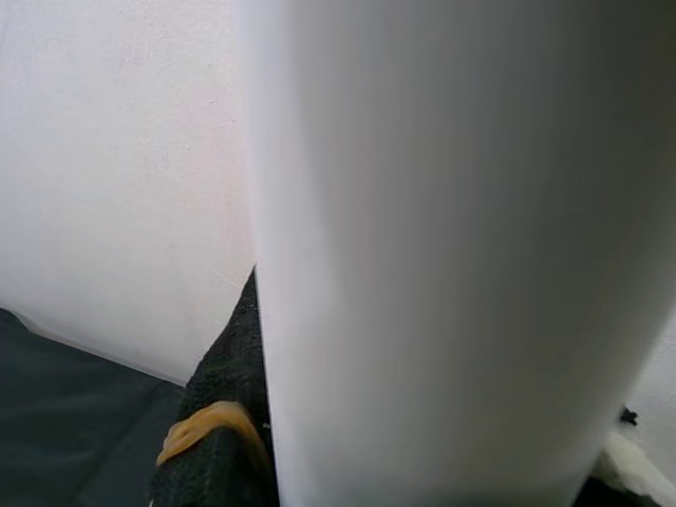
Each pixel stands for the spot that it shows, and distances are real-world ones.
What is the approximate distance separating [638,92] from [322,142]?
3.2 centimetres

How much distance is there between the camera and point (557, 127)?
41 mm

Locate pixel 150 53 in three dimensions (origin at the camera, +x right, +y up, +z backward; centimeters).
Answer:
(-13.8, 14.3, -31.3)

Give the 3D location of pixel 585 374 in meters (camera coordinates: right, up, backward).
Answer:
(0.037, -0.019, -0.064)

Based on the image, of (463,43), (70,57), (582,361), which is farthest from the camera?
(70,57)

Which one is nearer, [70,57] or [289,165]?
[289,165]

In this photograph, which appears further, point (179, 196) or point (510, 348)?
point (179, 196)

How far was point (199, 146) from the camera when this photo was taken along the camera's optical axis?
1.109 feet

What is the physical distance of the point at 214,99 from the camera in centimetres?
31.5

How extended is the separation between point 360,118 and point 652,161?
0.03 metres

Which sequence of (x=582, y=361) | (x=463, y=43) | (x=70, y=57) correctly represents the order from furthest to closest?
(x=70, y=57) > (x=582, y=361) > (x=463, y=43)

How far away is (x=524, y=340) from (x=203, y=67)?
0.32 m

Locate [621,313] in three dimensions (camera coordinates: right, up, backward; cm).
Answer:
(6.0, -1.4, -9.0)

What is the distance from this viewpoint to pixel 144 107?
0.34 meters

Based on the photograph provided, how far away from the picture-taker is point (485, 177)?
0.04 meters

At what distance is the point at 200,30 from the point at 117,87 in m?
0.09

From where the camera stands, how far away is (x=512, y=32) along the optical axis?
0.126ft

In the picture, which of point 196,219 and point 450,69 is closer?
point 450,69

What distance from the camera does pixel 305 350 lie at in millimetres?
54

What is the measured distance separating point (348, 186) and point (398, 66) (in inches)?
0.49

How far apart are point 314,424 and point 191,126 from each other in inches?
12.55

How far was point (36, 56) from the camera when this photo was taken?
13.41 inches

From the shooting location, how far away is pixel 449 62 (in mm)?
39
